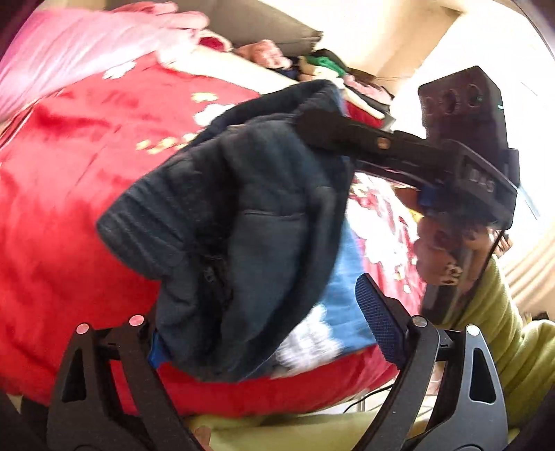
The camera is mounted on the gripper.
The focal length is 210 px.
Input: Range to the spot at pixel <325, 60>, in inches?
Output: 56 in
Input: Roughly how far is the spot at pixel <132, 77> from the spot at pixel <324, 393> in the actual scene, in inches?
Output: 26 in
Input: How far does the camera sit from the spot at pixel <216, 54>, in inches?
Output: 40 in
Input: I'm trying to tell which is farther from the camera, the spot at pixel <139, 293> or the spot at pixel <143, 77>.
Output: the spot at pixel <143, 77>
Input: How far are the spot at pixel <325, 60> and the spot at pixel <139, 293> from each other, in inches?
Output: 79 in
Input: Checking: how far is the spot at pixel <199, 80> from the spot at pixel <143, 77>, in inches?
Output: 6 in
